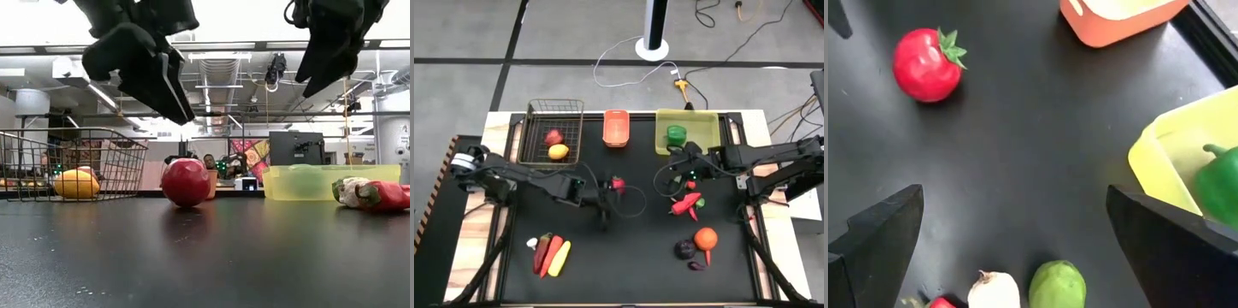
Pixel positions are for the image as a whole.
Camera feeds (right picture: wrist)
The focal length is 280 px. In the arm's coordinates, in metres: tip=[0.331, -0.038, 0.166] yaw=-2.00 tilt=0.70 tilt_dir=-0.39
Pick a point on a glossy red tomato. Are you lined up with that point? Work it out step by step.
Glossy red tomato: pixel (926, 65)
Going straight down, the gripper lands at: (1012, 229)
Gap right in the picture ≈ -0.077 m
Gap up in the picture ≈ 0.139 m
Picture right, in the arm's axes = (cos(yaw), sin(yaw)) = (cos(-2.00), sin(-2.00)) = (-0.416, -0.909)
Picture up, in the arm's axes = (-sin(yaw), cos(yaw)) = (0.909, -0.416)
Move = gap right * picture right + gap up * picture up = -0.077 * (-0.416, -0.909) + 0.139 * (0.909, -0.416) = (0.158, 0.012) m
Goal = tip + move = (0.331, -0.038) + (0.158, 0.012) = (0.489, -0.026) m
Distance to move = sqrt(0.158^2 + 0.012^2) = 0.158 m
Lined up (within 0.02 m)? 0.158 >= 0.02, so no
